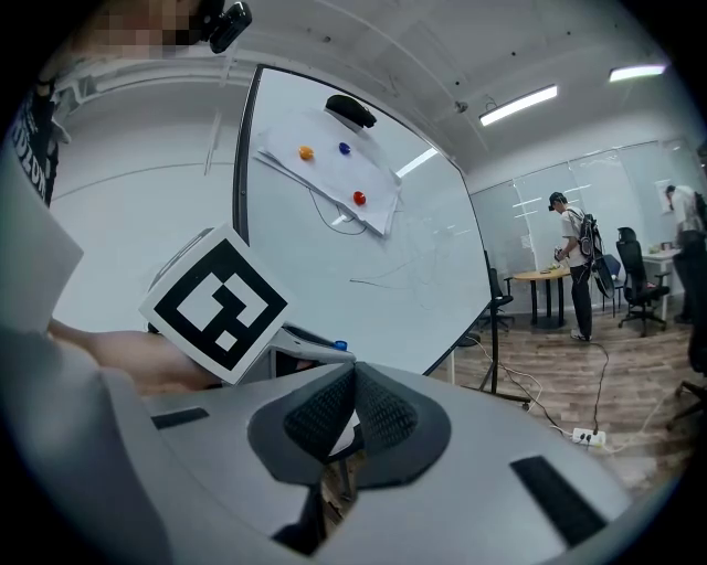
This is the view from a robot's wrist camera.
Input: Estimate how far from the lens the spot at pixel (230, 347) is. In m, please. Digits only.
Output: 0.071
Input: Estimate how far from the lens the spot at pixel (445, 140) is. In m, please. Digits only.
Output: 2.313
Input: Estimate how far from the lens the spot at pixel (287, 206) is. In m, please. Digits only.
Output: 0.240
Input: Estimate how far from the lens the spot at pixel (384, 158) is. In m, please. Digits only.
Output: 0.402
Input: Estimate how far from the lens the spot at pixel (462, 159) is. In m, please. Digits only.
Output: 2.510
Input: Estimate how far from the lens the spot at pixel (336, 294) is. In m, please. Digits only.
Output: 0.273
